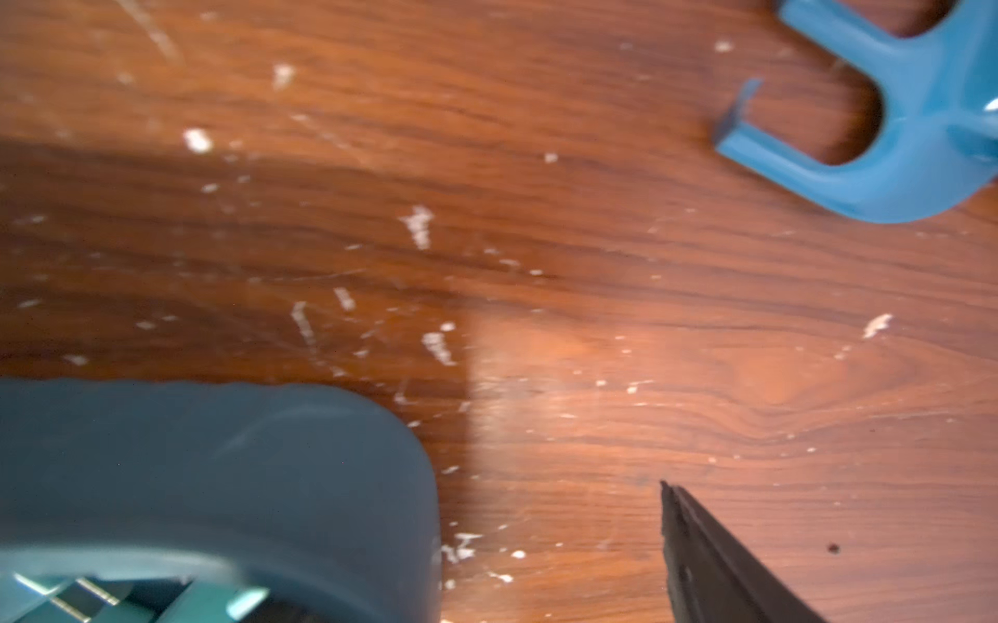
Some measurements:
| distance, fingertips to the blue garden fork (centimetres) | 14.6 |
